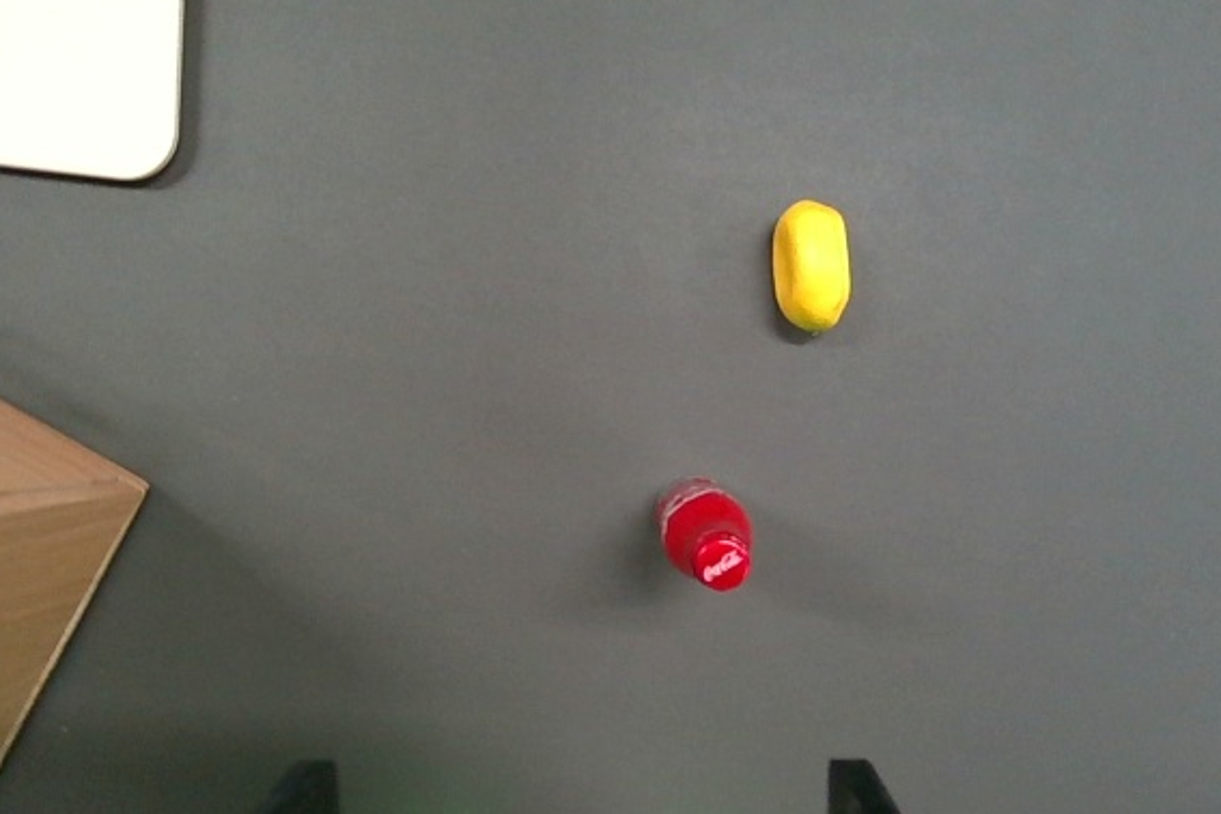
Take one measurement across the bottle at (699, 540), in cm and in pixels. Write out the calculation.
Actual size ≈ 5.1 cm
Endpoints: (675, 565), (738, 503)
Apparent size = sqrt((738 - 675)^2 + (565 - 503)^2) = 88 px
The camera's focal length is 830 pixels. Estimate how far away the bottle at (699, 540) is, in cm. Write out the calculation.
Distance = focal length * actual size / apparent size = 830 * 5.1 / 88 = 48.1 cm
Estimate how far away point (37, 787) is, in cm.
60.3
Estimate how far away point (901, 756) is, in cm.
61.6
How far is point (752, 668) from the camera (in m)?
0.60
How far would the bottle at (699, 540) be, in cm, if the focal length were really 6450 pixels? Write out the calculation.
Distance = focal length * actual size / apparent size = 6450 * 5.1 / 88 = 373.8 cm
